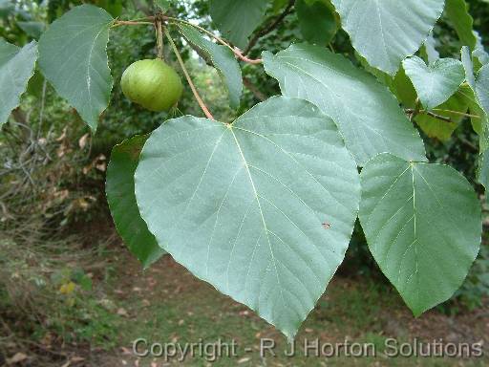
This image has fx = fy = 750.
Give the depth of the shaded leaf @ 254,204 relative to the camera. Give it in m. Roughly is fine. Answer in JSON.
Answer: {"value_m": 0.48}
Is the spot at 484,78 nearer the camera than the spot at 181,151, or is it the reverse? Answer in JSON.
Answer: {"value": "spot at 181,151"}
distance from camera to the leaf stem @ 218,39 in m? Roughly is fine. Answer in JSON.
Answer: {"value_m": 0.63}
